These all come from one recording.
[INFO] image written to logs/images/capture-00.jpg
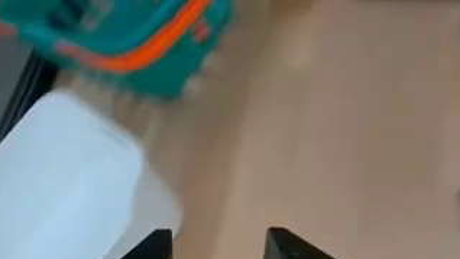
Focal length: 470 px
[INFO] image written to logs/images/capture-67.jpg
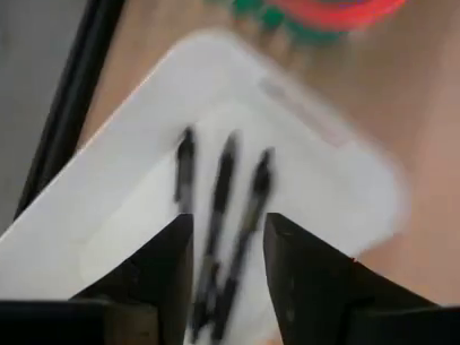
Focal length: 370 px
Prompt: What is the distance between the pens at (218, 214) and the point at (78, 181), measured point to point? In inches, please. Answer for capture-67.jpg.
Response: 3.6

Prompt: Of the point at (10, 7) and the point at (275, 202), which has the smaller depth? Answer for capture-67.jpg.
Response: point at (275, 202)

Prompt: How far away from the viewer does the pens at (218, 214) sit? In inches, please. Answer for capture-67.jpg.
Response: 9.7

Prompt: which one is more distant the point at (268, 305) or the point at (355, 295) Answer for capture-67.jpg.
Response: point at (268, 305)

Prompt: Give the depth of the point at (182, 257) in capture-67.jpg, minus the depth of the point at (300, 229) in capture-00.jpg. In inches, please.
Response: -9.4

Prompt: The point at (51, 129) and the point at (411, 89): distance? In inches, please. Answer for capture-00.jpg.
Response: 10.8

